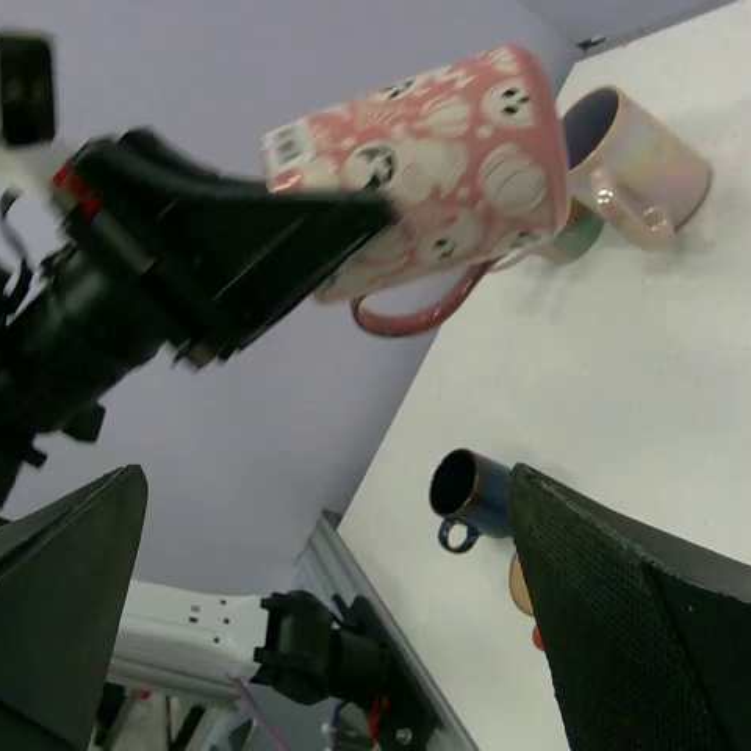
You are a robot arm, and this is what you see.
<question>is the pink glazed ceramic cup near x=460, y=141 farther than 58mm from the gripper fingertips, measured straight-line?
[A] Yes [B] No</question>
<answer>A</answer>
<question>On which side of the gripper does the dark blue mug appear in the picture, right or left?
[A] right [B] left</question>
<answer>A</answer>
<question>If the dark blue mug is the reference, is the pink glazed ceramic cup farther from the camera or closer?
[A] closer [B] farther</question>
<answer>A</answer>
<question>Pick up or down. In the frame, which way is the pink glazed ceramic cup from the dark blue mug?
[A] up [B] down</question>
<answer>A</answer>
